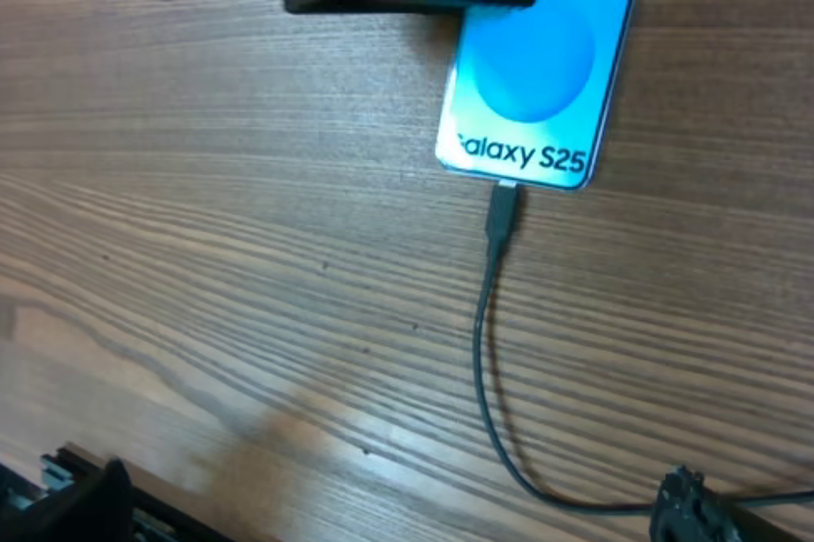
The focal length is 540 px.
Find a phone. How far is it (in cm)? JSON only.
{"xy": [529, 84], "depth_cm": 23.3}
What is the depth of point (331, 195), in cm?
30.0
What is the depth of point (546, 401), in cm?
26.0
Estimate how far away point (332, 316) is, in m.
0.312
